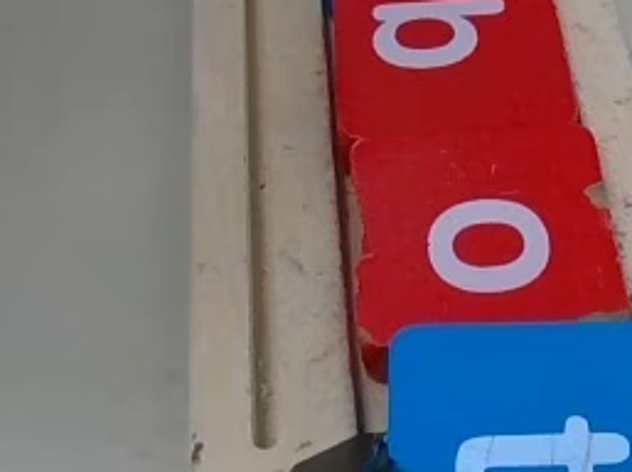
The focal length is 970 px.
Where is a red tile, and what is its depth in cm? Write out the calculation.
Location: (485, 224)
Edge pixels: (357, 262), (602, 210)
Size in the image = sqrt((602 - 357)**2 + (262 - 210)**2) = 250 px
Real size ~ 2.8 cm
Distance from the camera = focal length * real size / size in the image = 970 * 2.8 / 250 = 10.9 cm
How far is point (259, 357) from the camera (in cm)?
11.0
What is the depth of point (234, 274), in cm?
11.5
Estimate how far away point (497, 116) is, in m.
0.117
